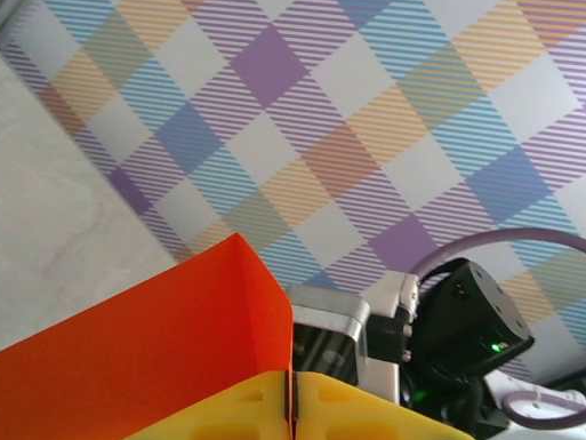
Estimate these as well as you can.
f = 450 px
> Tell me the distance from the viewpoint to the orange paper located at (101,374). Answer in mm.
About 149 mm.
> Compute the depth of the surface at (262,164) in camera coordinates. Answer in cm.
About 72.2 cm.
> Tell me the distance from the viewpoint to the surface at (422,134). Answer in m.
About 0.662 m.
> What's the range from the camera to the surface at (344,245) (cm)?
About 73.9 cm.
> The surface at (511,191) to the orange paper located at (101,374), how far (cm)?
About 65.0 cm.
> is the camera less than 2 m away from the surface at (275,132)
Yes.
